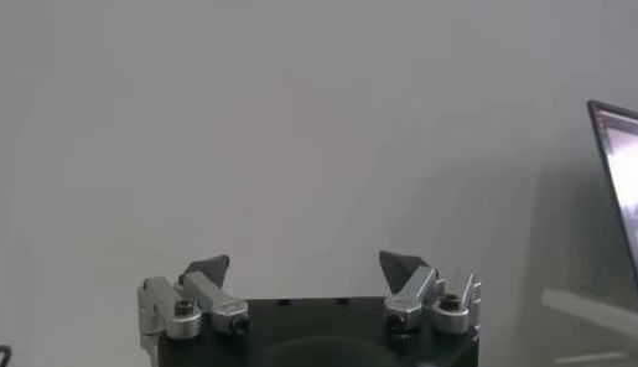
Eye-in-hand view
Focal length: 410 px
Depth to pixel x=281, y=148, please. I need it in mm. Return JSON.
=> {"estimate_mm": 492}
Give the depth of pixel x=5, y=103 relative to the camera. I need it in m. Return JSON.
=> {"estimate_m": 0.434}
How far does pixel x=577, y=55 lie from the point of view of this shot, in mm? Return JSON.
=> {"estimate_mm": 561}
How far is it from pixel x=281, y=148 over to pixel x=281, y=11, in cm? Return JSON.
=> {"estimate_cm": 16.0}
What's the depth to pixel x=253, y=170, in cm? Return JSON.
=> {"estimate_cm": 48.7}
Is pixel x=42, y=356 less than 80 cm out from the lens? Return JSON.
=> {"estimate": true}
